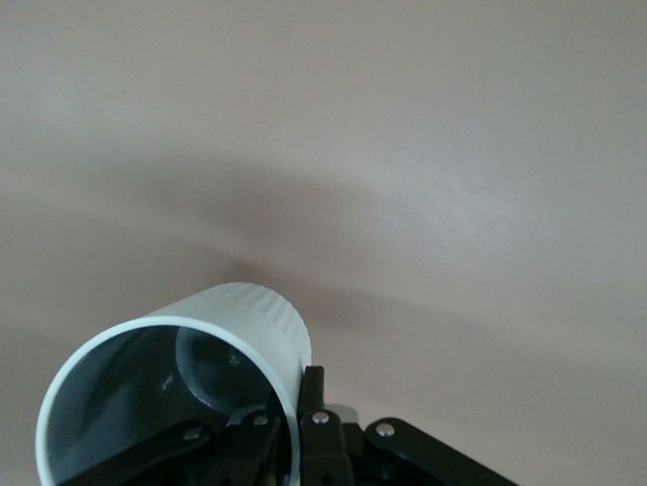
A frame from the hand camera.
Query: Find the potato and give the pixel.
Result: potato not visible
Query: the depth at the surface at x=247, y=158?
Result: 287 mm
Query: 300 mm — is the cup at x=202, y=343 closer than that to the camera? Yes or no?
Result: yes
